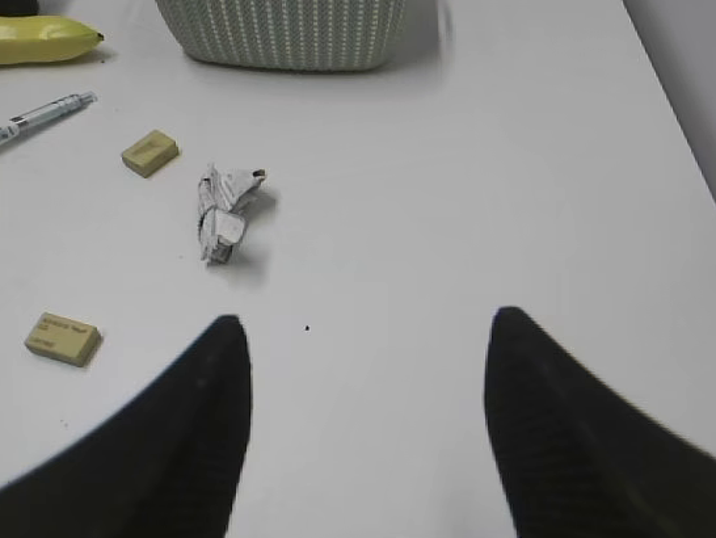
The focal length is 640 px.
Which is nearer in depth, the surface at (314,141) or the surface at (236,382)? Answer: surface at (236,382)
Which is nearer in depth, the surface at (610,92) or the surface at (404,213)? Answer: surface at (404,213)
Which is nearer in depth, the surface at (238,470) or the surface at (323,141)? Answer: surface at (238,470)
